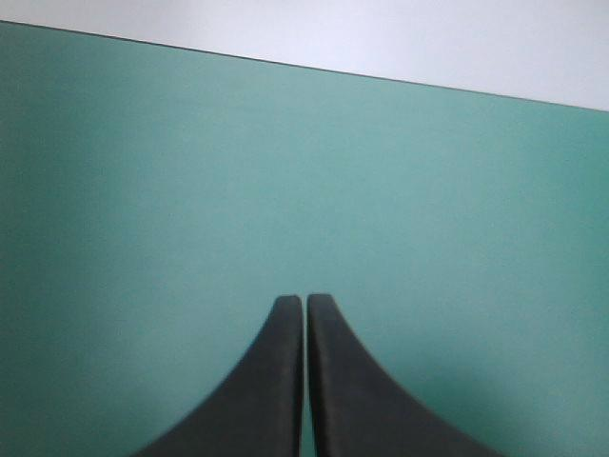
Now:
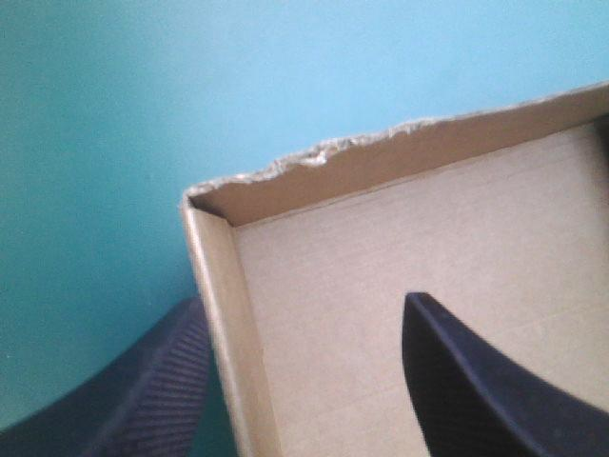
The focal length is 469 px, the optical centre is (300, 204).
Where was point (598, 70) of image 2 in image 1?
out of view
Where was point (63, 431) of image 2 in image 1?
on the gripper
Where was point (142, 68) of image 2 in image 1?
[406, 172]
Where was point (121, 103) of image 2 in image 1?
[395, 188]
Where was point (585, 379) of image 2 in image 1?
out of view
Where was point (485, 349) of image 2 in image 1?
on the gripper
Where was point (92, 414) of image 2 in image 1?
on the gripper
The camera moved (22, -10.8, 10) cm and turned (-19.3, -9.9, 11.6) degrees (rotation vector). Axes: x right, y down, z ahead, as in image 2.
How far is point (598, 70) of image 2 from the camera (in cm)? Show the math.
Match in image 1: out of view, so can't triangulate
Estimated depth ≈ 26.6 cm
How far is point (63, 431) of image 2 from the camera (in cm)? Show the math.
Match in image 1: it moves with the camera, so can't triangulate
Estimated depth ≈ 6.6 cm
